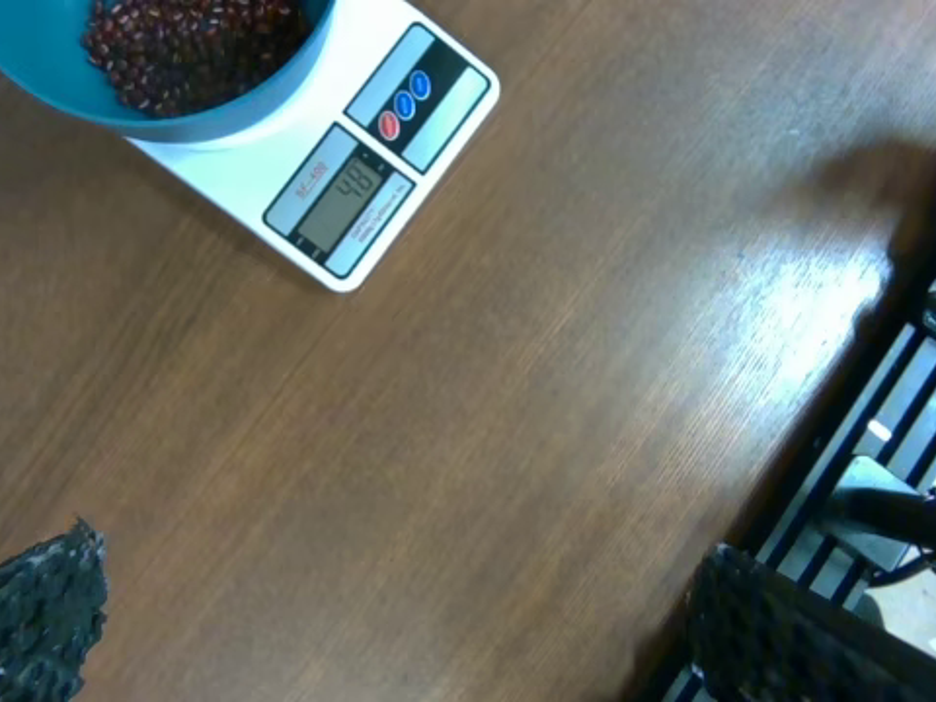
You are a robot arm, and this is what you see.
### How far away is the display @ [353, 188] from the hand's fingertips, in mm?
Roughly 279mm

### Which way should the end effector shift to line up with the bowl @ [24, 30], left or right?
Left

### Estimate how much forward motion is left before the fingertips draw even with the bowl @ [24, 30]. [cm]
Roughly 25.0cm

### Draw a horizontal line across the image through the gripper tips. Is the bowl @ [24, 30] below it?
No

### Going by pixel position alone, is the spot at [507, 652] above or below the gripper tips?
Below

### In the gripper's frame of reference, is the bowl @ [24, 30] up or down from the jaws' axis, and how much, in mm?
Up: 78mm

